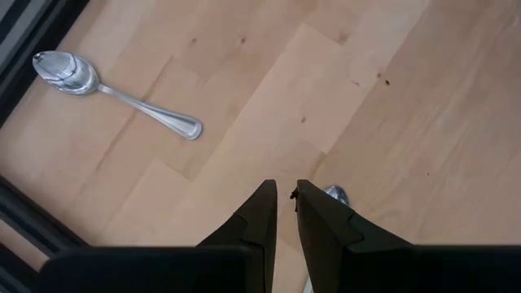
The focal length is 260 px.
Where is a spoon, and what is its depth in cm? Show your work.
Location: (63, 69)
Edges: (32, 58), (201, 126)
Apparent span = √((201 - 32)² + (126 - 58)²) = 182 px
Actual span ≈ 17.8 cm
Distance from the camera = focal length · actual span / apparent span = 260 · 17.8 / 182 = 25.4 cm
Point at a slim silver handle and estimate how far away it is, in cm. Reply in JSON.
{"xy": [177, 121], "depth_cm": 26.7}
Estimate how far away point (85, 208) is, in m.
0.271
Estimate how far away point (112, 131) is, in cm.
27.3
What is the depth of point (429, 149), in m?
0.248
